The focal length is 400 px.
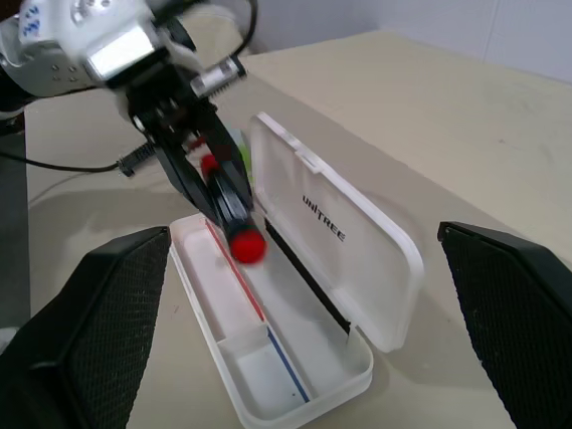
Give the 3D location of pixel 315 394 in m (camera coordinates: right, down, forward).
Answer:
(0.017, 0.105, 0.232)

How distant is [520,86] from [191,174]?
0.61 metres

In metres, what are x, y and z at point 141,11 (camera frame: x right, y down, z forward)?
(-0.072, -0.101, 0.192)

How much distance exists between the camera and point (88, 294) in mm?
63

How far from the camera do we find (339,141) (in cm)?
49.6

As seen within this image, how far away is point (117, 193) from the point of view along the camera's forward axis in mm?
413

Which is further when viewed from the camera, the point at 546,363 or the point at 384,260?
the point at 384,260

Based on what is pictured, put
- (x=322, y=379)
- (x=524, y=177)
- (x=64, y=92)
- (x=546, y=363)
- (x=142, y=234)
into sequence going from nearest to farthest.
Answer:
(x=546, y=363) < (x=142, y=234) < (x=322, y=379) < (x=64, y=92) < (x=524, y=177)

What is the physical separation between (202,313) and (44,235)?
19.6 cm

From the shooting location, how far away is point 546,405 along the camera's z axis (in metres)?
0.07

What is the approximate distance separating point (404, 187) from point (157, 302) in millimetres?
357

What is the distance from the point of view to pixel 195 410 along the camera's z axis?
0.749 ft

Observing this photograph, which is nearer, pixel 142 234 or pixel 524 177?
pixel 142 234

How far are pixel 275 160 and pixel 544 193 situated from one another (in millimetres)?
281

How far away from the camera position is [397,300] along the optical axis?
21.0cm

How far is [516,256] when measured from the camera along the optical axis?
0.07m

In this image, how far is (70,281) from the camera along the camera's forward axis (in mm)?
67

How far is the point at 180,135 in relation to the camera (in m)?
0.25

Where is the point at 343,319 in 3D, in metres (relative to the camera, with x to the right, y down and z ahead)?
(0.038, 0.070, 0.265)

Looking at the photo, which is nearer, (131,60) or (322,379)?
(131,60)

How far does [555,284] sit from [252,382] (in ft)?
0.68

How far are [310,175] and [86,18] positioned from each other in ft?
0.59

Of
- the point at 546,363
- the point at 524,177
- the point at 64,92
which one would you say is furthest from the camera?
the point at 524,177
